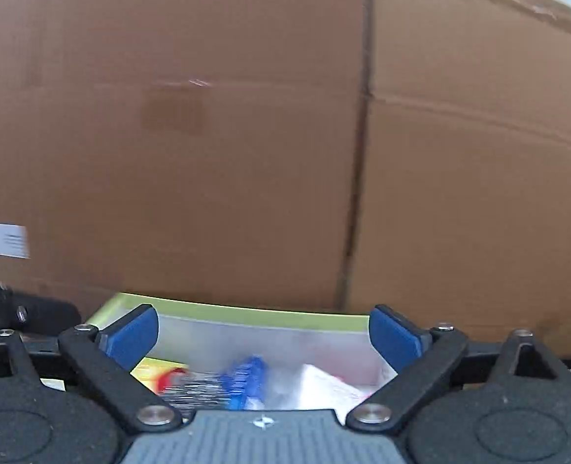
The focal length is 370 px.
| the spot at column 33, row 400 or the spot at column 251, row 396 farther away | the spot at column 251, row 396 |
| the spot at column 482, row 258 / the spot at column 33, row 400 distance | 39 cm |
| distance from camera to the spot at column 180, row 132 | 32 cm |
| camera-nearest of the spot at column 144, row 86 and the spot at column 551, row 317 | the spot at column 144, row 86 |
